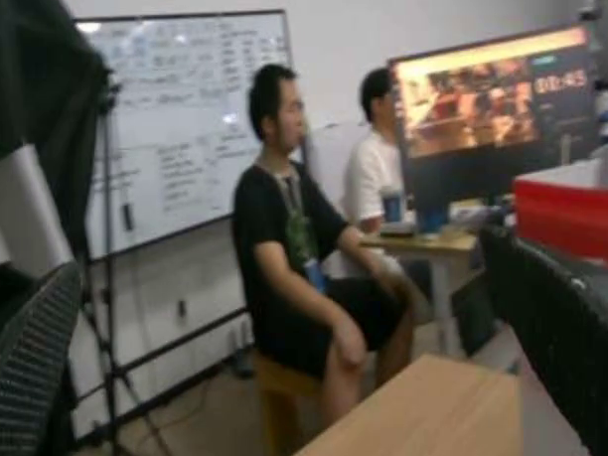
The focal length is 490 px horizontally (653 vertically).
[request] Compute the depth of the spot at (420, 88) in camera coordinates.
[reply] Roughly 152.3 centimeters from the viewpoint.
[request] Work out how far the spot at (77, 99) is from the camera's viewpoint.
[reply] 109.9 centimeters from the camera.
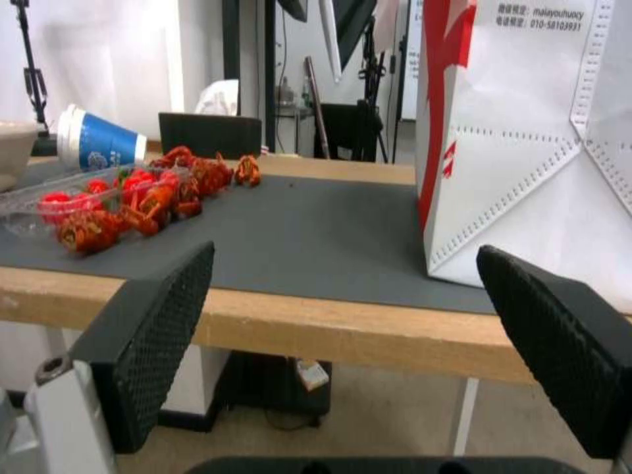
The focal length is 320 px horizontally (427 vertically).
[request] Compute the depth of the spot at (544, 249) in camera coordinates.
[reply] Roughly 25.1 centimeters from the viewpoint.
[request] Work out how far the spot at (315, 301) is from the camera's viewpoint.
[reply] 24.7 centimeters from the camera.
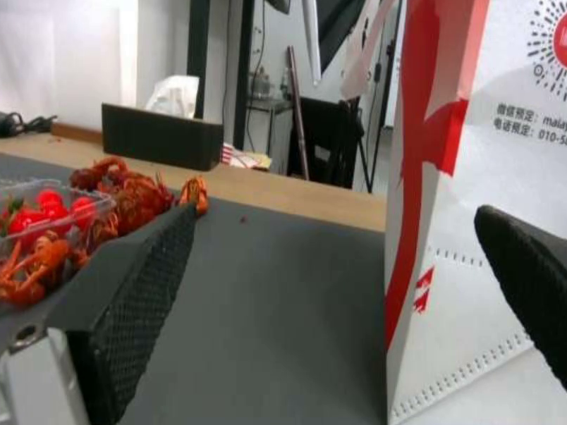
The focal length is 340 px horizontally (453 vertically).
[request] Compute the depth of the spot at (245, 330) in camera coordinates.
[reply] Roughly 29.5 centimeters from the viewpoint.
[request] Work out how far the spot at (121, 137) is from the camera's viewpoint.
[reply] 73.6 centimeters from the camera.
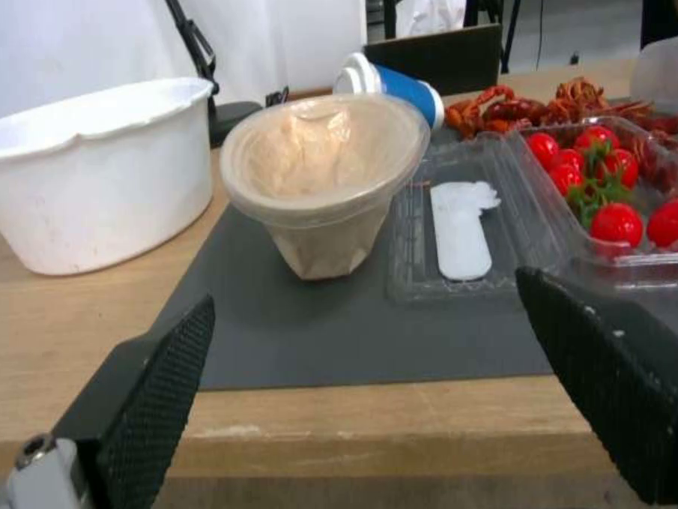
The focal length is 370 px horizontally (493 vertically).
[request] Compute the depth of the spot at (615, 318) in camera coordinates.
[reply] Roughly 8.4 centimeters from the viewpoint.
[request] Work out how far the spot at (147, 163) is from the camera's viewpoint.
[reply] 30.5 centimeters from the camera.
